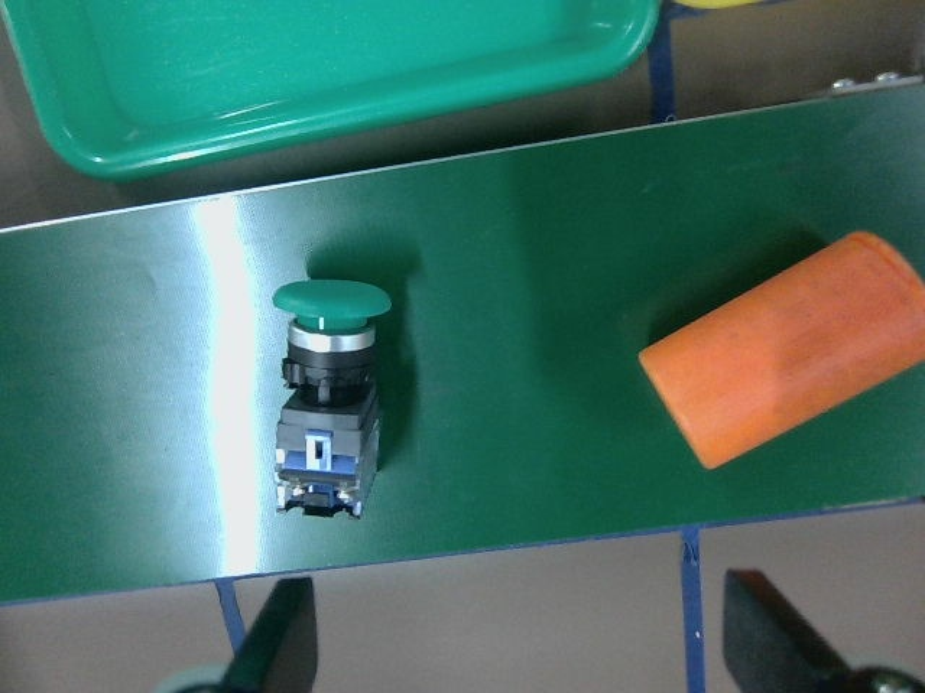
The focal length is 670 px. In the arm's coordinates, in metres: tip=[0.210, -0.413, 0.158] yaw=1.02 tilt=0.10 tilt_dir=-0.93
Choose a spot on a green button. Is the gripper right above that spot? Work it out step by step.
Green button: at (325, 303)
Going straight down, the gripper lands at: (506, 445)
Error right in the image: about -0.057 m
Error up in the image: about 0.060 m
Image right, in the arm's axes = (cos(yaw), sin(yaw)) = (cos(1.02), sin(1.02)) = (0.523, 0.852)
Image up, in the arm's axes = (-sin(yaw), cos(yaw)) = (-0.852, 0.523)
Move = error right * image right + error up * image up = -0.057 * (0.523, 0.852) + 0.060 * (-0.852, 0.523) = (-0.081, -0.017) m
New position = tip + move = (0.210, -0.413) + (-0.081, -0.017) = (0.129, -0.430) m
Length of the move = sqrt((-0.081)^2 + (-0.017)^2) = 0.083 m
Lined up (within 0.02 m)? 0.083 >= 0.02, so no
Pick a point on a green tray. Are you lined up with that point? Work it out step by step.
Green tray: at (146, 87)
Going straight down, the gripper lands at: (506, 445)
Error right in the image: about -0.150 m
Error up in the image: about 0.144 m
Image right, in the arm's axes = (cos(yaw), sin(yaw)) = (cos(1.02), sin(1.02)) = (0.523, 0.852)
Image up, in the arm's axes = (-sin(yaw), cos(yaw)) = (-0.852, 0.523)
Move = error right * image right + error up * image up = -0.150 * (0.523, 0.852) + 0.144 * (-0.852, 0.523) = (-0.201, -0.052) m
New position = tip + move = (0.210, -0.413) + (-0.201, -0.052) = (0.009, -0.465) m
Length of the move = sqrt((-0.201)^2 + (-0.052)^2) = 0.208 m
Lined up (within 0.02 m)? 0.208 >= 0.02, so no
